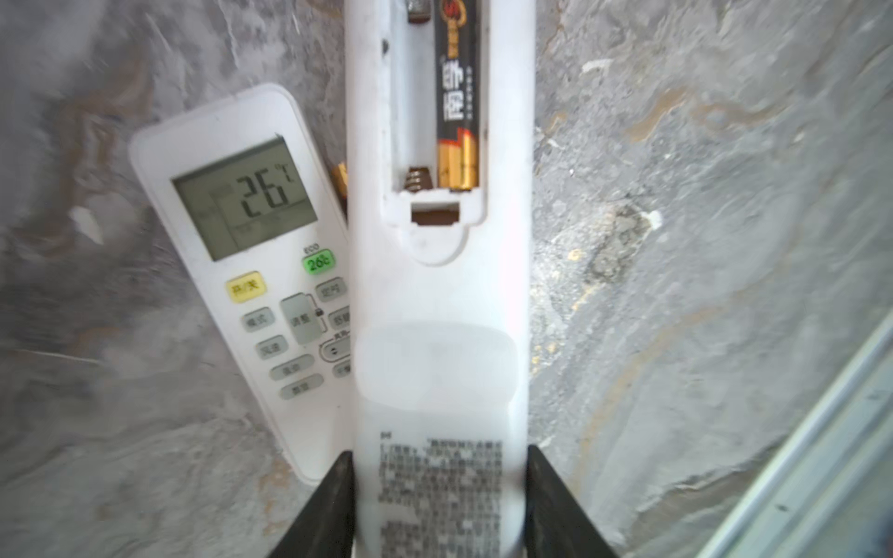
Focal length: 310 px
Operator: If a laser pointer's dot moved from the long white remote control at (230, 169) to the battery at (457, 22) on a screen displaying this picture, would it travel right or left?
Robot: right
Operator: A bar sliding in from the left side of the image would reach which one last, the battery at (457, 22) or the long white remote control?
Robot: the battery
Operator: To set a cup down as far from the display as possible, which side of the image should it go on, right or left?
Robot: right
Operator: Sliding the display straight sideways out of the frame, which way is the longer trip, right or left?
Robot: right
